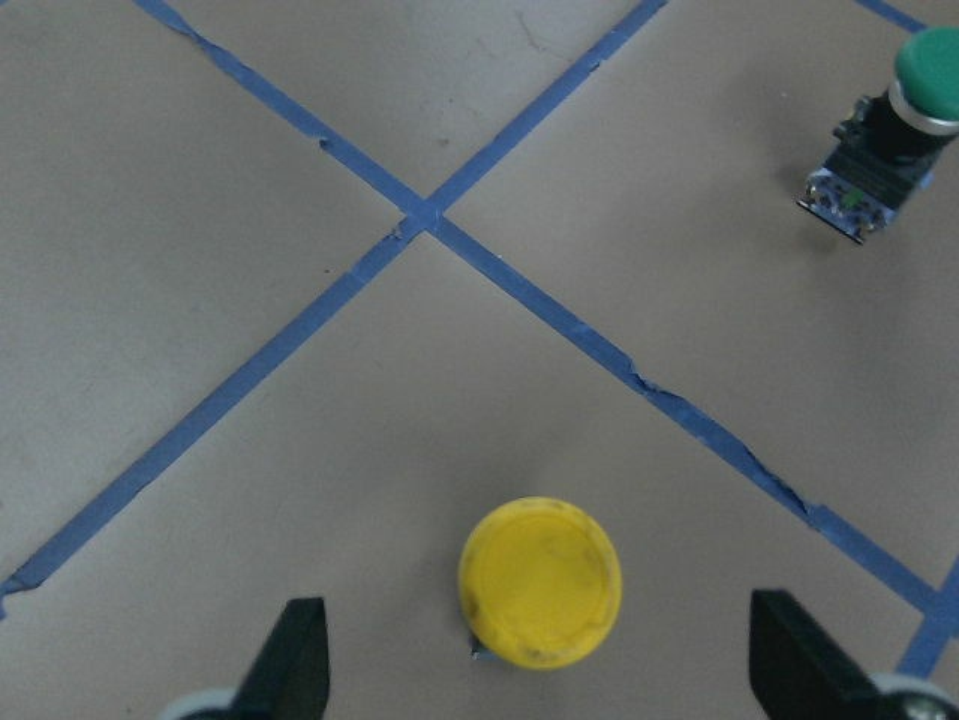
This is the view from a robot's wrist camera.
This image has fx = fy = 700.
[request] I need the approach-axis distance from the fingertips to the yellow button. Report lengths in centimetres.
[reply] Approximately 2.9cm
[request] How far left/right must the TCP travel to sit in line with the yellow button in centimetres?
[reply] Right by 0.4cm
